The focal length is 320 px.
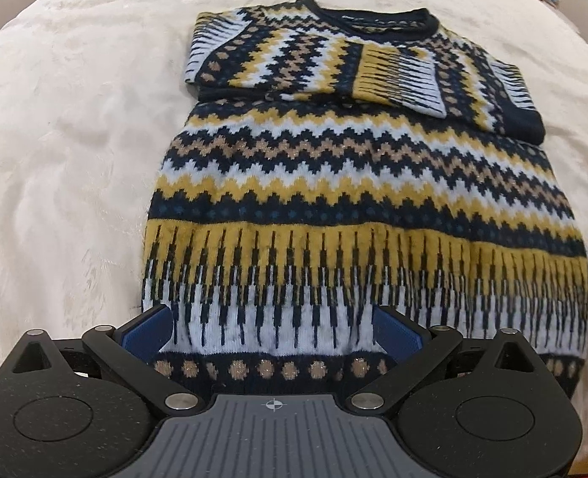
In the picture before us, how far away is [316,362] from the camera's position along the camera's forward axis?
16.5 centimetres

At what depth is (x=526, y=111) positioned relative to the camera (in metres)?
0.260

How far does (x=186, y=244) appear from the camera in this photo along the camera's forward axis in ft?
0.606

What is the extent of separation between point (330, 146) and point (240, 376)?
0.163 meters

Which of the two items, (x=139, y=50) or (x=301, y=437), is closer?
(x=301, y=437)

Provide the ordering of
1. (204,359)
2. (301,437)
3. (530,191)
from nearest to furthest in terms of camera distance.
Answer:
(301,437)
(204,359)
(530,191)

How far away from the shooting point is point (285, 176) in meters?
0.208

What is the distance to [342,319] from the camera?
6.90 inches

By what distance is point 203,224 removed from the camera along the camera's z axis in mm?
192

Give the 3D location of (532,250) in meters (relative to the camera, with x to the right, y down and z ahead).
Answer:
(0.185, 0.008, 0.192)

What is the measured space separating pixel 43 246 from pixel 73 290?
1.98 inches

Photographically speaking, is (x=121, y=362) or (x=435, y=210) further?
(x=435, y=210)

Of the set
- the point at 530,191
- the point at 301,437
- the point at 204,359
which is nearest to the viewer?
the point at 301,437

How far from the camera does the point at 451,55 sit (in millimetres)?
291

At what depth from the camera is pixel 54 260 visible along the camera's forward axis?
18.0 cm

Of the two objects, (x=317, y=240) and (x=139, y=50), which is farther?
(x=139, y=50)

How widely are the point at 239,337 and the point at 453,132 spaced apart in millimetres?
232

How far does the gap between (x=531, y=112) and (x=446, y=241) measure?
0.760ft

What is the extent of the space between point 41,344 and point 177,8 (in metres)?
0.425

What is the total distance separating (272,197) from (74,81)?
0.273 m

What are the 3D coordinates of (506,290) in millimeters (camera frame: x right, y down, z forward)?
(149, 35, 181)

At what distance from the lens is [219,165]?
0.206 meters

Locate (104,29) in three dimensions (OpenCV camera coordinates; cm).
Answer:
(-25.1, -28.6, 29.8)
